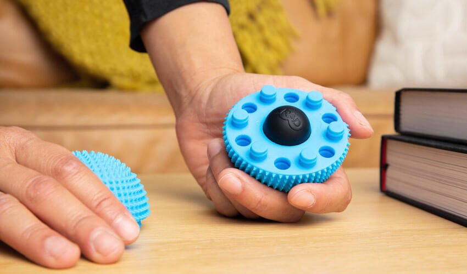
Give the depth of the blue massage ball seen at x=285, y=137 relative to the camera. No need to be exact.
38 centimeters
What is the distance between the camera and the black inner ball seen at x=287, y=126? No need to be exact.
38 centimeters
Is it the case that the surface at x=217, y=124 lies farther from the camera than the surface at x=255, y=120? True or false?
True
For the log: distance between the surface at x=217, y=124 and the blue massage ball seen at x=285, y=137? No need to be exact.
12 centimeters
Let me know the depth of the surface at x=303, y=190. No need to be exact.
38 centimeters
